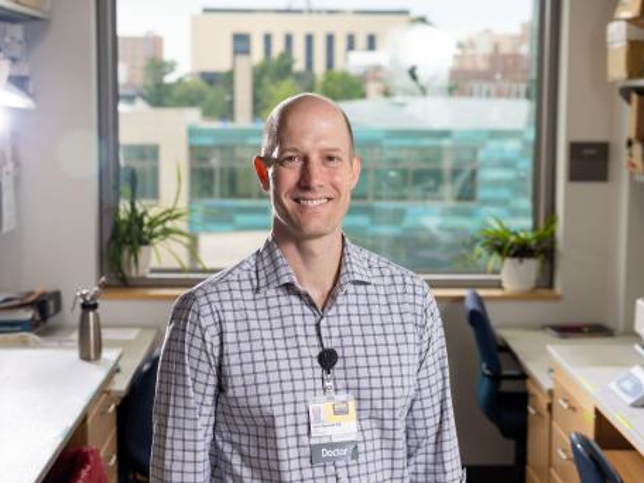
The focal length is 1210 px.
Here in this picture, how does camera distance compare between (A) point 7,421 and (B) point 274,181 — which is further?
(A) point 7,421

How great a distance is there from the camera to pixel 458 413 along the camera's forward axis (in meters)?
5.27

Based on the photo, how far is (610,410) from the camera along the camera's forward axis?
136 inches

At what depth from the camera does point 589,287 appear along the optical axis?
5203mm

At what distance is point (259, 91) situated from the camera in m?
5.37

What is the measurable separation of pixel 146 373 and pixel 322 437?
2.23 metres

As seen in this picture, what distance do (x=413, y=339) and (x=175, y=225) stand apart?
11.1 feet

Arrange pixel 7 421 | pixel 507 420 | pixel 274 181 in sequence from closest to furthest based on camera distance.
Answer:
pixel 274 181 < pixel 7 421 < pixel 507 420

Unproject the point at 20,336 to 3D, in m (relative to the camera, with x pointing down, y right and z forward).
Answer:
(0.34, -1.08, 4.31)

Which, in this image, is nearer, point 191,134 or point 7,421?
point 7,421

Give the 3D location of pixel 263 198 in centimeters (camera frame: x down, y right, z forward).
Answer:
(-19, -26, 542)

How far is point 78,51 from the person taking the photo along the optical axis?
16.5ft

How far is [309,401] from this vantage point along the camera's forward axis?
79.4 inches

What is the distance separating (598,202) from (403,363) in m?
3.26

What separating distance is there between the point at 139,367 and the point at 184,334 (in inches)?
99.2

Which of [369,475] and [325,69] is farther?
[325,69]

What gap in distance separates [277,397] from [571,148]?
3.38 meters

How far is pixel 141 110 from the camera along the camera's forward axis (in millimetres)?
5302

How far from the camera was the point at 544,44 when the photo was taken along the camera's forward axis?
17.2 ft

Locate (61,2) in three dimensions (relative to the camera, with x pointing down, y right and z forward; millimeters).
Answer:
(-990, -1077, 4988)

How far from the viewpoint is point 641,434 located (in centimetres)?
318

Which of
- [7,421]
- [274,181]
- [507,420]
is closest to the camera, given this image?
[274,181]

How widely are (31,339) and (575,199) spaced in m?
2.34
